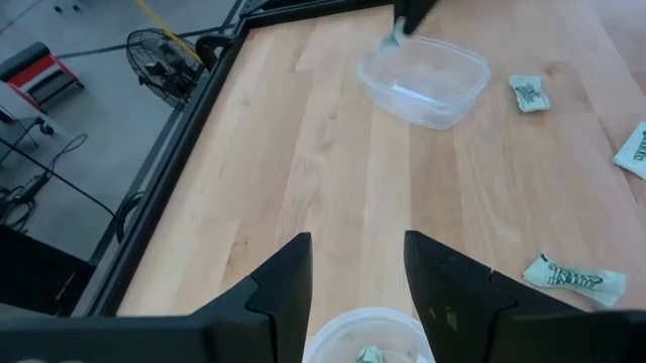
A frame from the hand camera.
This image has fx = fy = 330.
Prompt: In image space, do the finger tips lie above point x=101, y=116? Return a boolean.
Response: False

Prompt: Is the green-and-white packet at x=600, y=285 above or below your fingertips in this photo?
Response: Below

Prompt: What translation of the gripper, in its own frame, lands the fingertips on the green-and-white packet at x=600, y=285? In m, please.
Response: right 0.188, down 0.093, forward 0.100

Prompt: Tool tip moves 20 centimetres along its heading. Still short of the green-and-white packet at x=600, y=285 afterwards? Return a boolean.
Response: False

